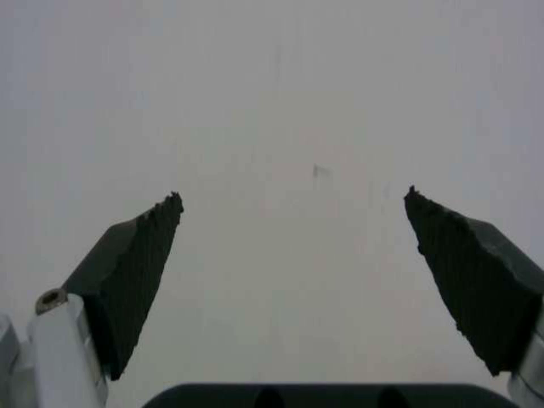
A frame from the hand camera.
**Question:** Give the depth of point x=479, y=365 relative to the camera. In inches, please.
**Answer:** about 12.6 inches

